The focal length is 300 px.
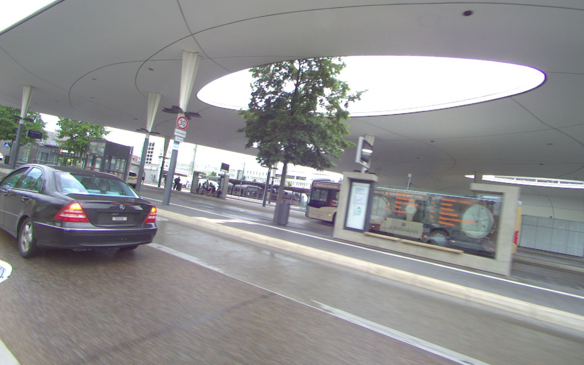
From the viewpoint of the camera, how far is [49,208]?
4278 mm

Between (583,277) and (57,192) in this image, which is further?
(583,277)

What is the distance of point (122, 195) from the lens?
5.05m

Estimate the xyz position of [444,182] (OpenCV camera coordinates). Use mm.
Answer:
(19657, -1076, 39057)

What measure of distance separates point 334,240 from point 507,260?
17.0 ft

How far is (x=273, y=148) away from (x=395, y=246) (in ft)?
20.7

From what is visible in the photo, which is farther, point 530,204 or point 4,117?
point 4,117

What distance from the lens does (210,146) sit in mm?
42291

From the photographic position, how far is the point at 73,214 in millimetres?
4022

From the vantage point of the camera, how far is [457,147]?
2225cm

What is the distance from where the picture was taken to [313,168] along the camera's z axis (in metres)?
16.3

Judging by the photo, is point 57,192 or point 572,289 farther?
point 572,289

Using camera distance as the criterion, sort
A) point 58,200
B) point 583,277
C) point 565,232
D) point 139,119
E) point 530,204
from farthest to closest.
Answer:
1. point 530,204
2. point 139,119
3. point 565,232
4. point 583,277
5. point 58,200

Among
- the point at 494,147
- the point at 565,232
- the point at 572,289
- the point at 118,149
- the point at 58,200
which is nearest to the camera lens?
the point at 58,200

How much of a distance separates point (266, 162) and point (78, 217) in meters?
9.38

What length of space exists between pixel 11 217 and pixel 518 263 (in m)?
18.5

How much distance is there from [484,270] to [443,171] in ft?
86.1

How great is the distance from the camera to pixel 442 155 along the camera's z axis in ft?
83.2

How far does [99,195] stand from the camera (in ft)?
16.5

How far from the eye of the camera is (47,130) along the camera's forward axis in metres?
65.5

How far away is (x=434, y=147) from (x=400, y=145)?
2.60m

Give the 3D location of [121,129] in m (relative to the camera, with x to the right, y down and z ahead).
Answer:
(-23.33, -7.99, 40.82)

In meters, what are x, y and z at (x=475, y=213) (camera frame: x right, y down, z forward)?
(9.37, 1.13, 15.45)
